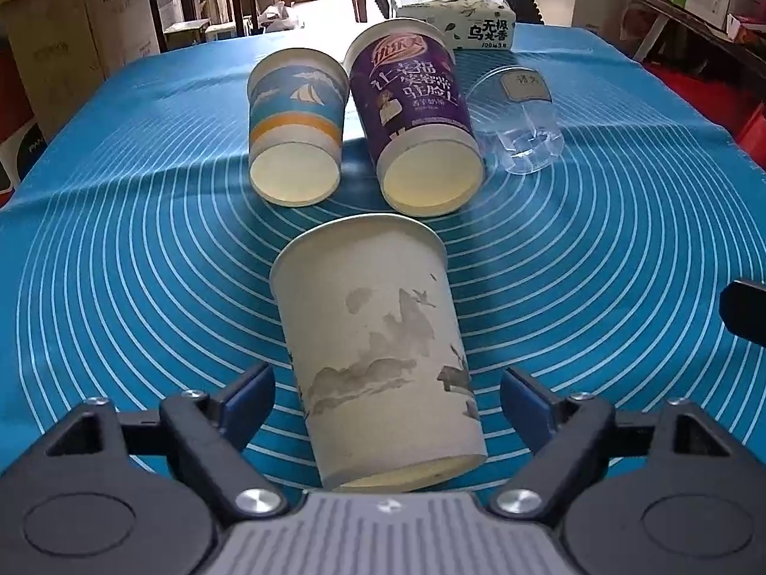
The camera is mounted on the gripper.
The white paper cup near (361, 286) needs to end up where the tissue box near (471, 20) is; how far left/right, up/down and forward/back should it go by the camera's axes?
A: left by 3.6 inches, then up by 10.5 inches, then forward by 11.3 inches
B: right by 3.6 inches, then up by 10.5 inches, then forward by 11.3 inches
C: left by 3.6 inches, then down by 10.5 inches, then forward by 11.3 inches
D: right by 3.6 inches, then down by 10.5 inches, then forward by 11.3 inches
B
compared to the purple paper cup near (401, 66), is the white paper cup near (361, 286) farther from or closer to the camera?
A: farther
B: closer
B
Robot gripper fingers open to 4.7 inches: is the purple paper cup near (401, 66) narrow enough to fit between them?
A: No
B: Yes
B
